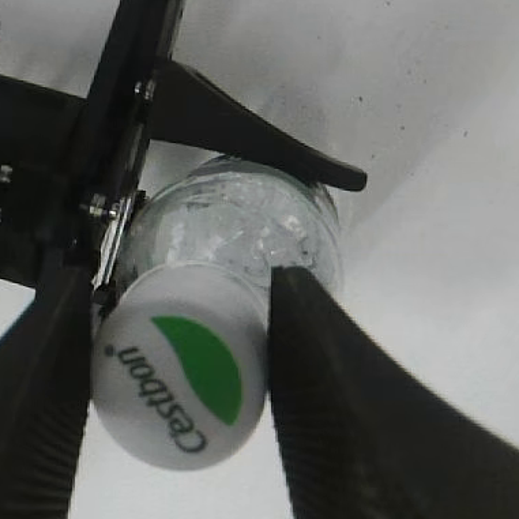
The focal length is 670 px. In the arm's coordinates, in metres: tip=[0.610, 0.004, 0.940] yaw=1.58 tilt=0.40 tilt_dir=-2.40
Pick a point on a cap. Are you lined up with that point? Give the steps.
Cap: pixel (180, 386)
Where the gripper would land: (183, 319)
Error right in the image ≈ 0.003 m
Error up in the image ≈ -0.004 m
Image right, in the arm's axes = (cos(yaw), sin(yaw)) = (cos(1.58), sin(1.58)) = (-0.009, 1.000)
Image up, in the arm's axes = (-sin(yaw), cos(yaw)) = (-1.000, -0.009)
Move = error right · image right + error up · image up = 0.003 · (-0.009, 1.000) + (-0.004) · (-1.000, -0.009) = (0.004, 0.003) m
Target = tip + move = (0.610, 0.004) + (0.004, 0.003) = (0.614, 0.007) m
Distance to move = √(0.004² + 0.003²) = 0.005 m
Lined up (within 0.02 m)? 0.005 < 0.02, so yes
